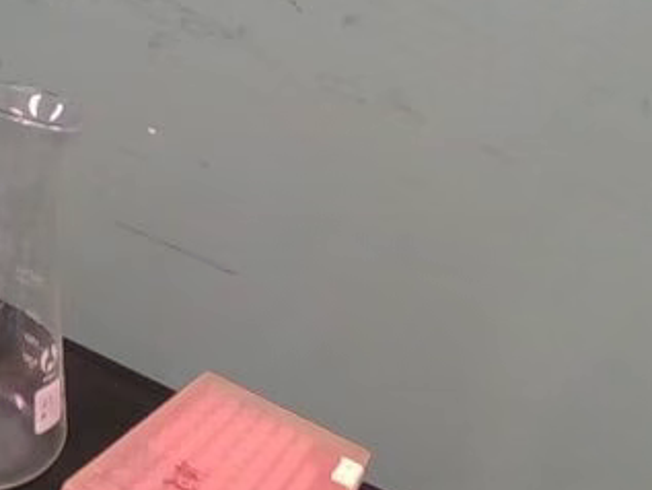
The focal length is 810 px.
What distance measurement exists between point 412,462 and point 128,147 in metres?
0.362

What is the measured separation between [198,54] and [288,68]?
0.250ft

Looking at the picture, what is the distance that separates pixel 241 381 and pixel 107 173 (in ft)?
0.712

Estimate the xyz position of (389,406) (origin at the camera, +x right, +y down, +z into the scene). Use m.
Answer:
(0.053, 0.137, 0.682)

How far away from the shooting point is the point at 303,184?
0.661 metres

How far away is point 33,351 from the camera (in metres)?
0.303

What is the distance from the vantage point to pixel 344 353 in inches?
26.87

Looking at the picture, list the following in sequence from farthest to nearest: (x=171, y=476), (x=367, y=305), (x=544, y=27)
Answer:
(x=367, y=305)
(x=544, y=27)
(x=171, y=476)

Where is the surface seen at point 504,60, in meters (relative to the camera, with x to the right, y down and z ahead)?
(0.125, -0.128, 0.605)

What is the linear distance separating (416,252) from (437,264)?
0.061 feet

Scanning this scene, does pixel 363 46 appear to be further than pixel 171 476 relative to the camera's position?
Yes

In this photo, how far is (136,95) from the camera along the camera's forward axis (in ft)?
2.236

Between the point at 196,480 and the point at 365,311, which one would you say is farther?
the point at 365,311

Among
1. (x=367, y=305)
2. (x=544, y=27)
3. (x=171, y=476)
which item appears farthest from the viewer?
(x=367, y=305)

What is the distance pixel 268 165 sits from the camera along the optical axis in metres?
0.666

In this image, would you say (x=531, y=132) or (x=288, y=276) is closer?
(x=531, y=132)

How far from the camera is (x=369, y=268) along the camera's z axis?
2.171 feet

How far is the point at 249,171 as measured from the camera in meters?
0.671

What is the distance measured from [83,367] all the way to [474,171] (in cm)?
33.6

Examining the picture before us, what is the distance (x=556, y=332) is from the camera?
0.633 m

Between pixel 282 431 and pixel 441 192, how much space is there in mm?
342

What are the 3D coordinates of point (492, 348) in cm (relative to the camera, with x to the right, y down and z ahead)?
(13.1, 8.3, 64.9)

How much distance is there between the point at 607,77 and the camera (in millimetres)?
590
